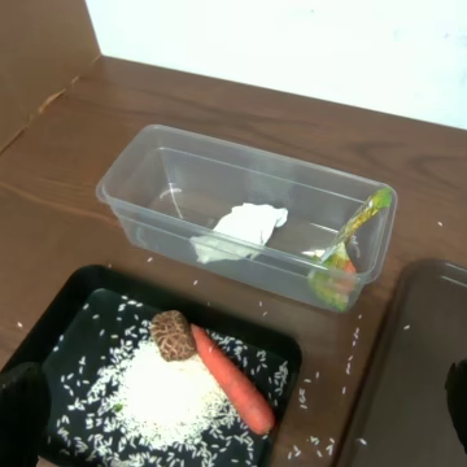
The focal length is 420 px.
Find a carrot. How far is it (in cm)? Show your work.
Position in the image: (249, 402)
Opposite edges: (193, 324), (269, 431)
Size in pixels = √((269 - 193)² + (431 - 324)²) = 131 px
Real size ≈ 13.4 cm
Depth = focal length × real size / size in pixels = 420 × 13.4 / 131 = 43.0 cm
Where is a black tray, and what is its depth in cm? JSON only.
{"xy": [94, 291], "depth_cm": 49.4}
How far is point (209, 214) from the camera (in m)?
0.565
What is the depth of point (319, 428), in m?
0.409
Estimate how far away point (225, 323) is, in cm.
46.2
